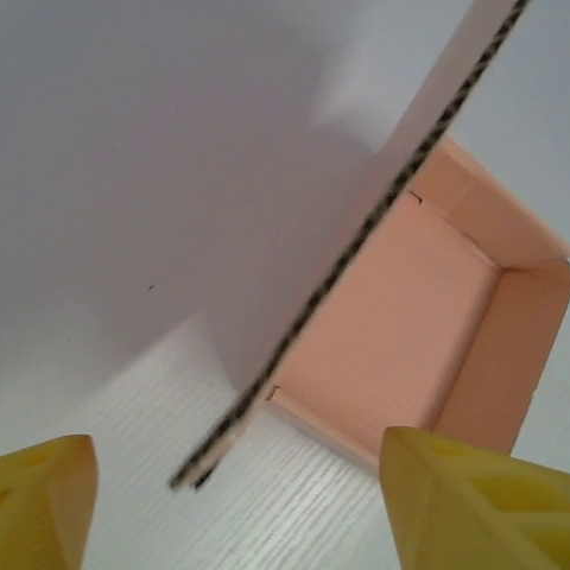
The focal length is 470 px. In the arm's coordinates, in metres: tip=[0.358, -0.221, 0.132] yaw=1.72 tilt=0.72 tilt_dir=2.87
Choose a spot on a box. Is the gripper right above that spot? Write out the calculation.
Box: pixel (432, 335)
Spot straight below the gripper: (140, 412)
Gap right in the picture ≈ 0.156 m
Gap up in the picture ≈ 0.037 m
Picture right, in the arm's axes = (cos(yaw), sin(yaw)) = (cos(1.72), sin(1.72)) = (-0.149, 0.989)
Picture up, in the arm's axes = (-sin(yaw), cos(yaw)) = (-0.989, -0.149)
Move = gap right × picture right + gap up × picture up = 0.156 × (-0.149, 0.989) + 0.037 × (-0.989, -0.149) = (-0.060, 0.149) m
Target = tip + move = (0.358, -0.221) + (-0.060, 0.149) = (0.298, -0.072) m
Length of the move = √((-0.060)² + 0.149²) = 0.161 m
Lined up (within 0.02 m)? 0.161 ≥ 0.02, so no
